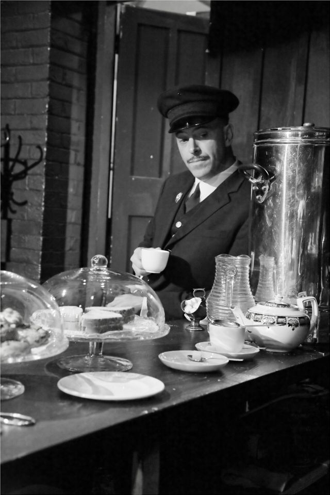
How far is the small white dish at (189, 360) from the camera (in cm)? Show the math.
Endpoints: (159, 360), (228, 360)
Physical size ≈ 14.4 cm
Size in pixels = 228 - 159 = 69 px
Focal length ≈ 590 px
Distance = focal length · physical size / size in pixels = 590 · 14.4 / 69 = 123.1 cm
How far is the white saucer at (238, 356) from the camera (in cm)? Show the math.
Endpoints: (195, 347), (259, 351)
Physical size ≈ 15.0 cm
Size in pixels = √((259 - 195)² + (351 - 347)²) = 64 px
Distance = focal length · physical size / size in pixels = 590 · 15.0 / 64 = 138.3 cm
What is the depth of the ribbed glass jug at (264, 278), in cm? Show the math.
Endpoints: (268, 256), (263, 302)
Physical size ≈ 13.4 cm
Size in pixels = √((268 - 263)² + (302 - 256)²) = 46 px
Distance = focal length · physical size / size in pixels = 590 · 13.4 / 46 = 171.9 cm
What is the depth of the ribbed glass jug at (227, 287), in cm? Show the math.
Endpoints: (230, 255), (230, 320)
Physical size ≈ 18.0 cm
Size in pixels = 320 - 255 = 65 px
Distance = focal length · physical size / size in pixels = 590 · 18.0 / 65 = 163.4 cm
